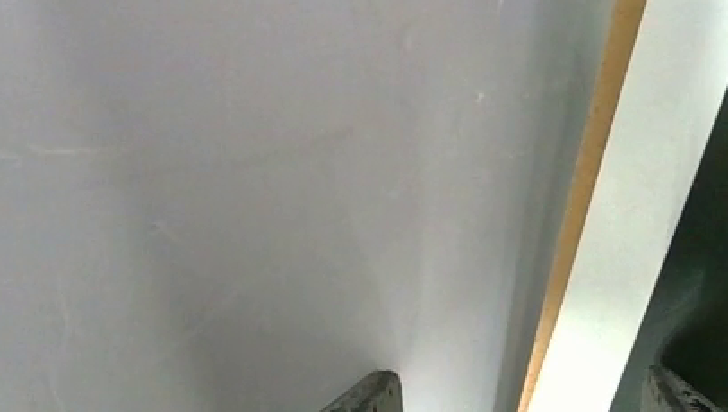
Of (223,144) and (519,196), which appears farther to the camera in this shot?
(519,196)

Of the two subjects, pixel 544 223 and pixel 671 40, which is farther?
pixel 544 223

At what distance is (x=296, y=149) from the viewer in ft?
0.391

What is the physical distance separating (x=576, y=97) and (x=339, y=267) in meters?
0.050

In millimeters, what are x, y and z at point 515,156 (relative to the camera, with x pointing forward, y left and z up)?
(136, -27, 9)

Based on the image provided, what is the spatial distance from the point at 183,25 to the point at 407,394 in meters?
0.086

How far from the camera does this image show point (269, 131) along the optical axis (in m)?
0.115

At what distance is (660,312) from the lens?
134 millimetres

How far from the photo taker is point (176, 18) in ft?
0.326

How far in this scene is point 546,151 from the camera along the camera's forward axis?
0.449 ft

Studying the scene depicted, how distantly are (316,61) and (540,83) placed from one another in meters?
0.039

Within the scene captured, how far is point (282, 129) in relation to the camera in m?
0.116

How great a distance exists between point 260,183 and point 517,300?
6.2cm

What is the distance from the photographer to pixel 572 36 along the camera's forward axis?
5.08 inches

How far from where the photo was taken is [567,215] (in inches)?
5.67

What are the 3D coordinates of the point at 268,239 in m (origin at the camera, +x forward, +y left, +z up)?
(0.121, 0.014, -0.005)

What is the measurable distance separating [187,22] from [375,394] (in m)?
0.063

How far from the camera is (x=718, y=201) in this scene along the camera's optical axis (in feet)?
0.398

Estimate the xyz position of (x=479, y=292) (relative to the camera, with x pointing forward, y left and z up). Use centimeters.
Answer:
(15.0, -2.3, -1.7)

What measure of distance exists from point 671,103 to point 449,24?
38mm
